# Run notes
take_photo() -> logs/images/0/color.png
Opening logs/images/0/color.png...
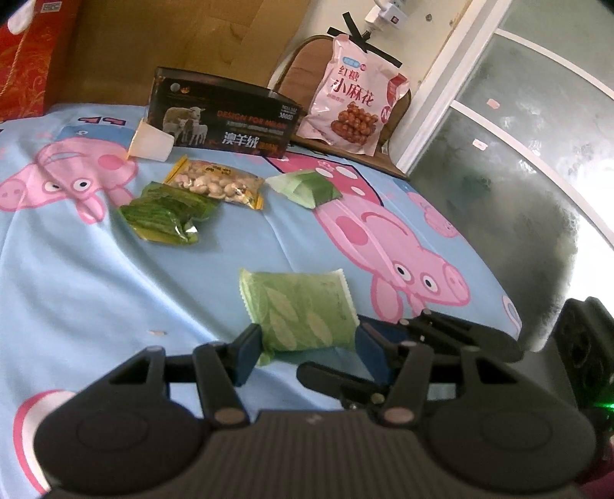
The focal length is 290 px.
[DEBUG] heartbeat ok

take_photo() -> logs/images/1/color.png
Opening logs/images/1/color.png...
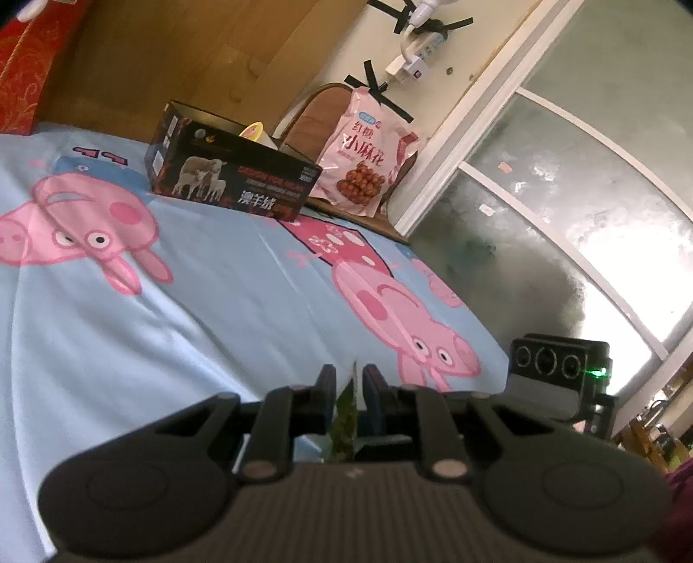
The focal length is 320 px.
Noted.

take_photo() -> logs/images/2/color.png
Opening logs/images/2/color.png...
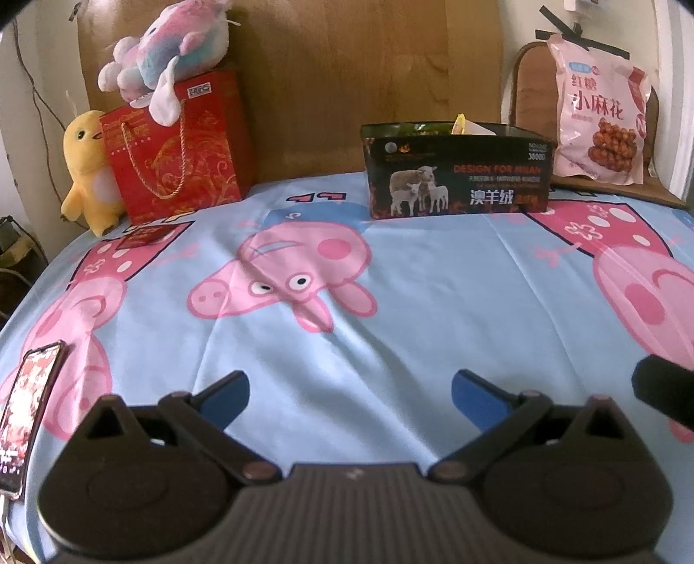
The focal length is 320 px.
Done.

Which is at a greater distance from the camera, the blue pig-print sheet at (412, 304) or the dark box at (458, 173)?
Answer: The dark box, I'd say.
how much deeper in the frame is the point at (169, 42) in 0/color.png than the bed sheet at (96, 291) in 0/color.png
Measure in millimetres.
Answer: It's 204 millimeters farther away.
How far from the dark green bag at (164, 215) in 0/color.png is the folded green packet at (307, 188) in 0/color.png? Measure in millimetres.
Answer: My estimate is 165 millimeters.
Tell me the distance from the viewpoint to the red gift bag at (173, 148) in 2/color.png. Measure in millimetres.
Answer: Around 358 millimeters.
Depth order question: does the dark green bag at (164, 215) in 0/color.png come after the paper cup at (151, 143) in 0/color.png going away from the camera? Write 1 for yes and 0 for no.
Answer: 0
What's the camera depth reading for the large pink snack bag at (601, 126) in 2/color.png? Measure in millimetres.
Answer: Approximately 325 millimeters.
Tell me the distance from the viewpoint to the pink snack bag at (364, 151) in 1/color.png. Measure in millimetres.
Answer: Roughly 556 millimeters.
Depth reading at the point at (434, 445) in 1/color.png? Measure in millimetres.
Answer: 66 millimeters from the camera.
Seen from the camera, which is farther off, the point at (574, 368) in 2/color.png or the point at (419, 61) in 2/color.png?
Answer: That's the point at (419, 61) in 2/color.png.
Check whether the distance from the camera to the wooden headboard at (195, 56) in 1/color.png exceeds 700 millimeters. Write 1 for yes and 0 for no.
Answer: 0
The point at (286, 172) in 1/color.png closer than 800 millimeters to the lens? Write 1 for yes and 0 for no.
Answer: 1
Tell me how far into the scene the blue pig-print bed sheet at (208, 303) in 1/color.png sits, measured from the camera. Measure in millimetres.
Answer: It's about 210 millimeters away.
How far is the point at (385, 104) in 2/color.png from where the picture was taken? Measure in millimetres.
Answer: Roughly 437 millimeters from the viewpoint.
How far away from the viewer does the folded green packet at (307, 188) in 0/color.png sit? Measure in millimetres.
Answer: 307 millimeters or so.
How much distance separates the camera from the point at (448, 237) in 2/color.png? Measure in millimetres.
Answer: The point at (448, 237) in 2/color.png sits about 278 millimeters away.
